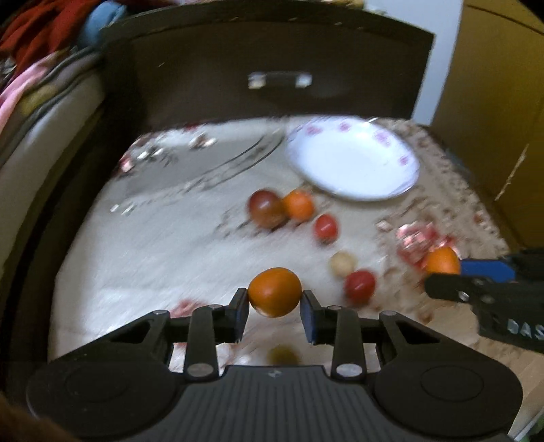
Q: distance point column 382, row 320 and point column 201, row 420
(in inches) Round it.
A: 3 inches
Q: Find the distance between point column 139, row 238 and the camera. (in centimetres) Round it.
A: That's 26 centimetres.
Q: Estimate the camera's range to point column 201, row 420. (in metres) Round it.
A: Looks like 0.04 metres.
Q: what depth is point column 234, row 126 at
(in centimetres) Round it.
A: Close to 38 centimetres.
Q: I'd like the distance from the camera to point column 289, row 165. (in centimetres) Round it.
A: I'd say 34 centimetres.
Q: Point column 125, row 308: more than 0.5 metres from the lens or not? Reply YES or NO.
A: NO
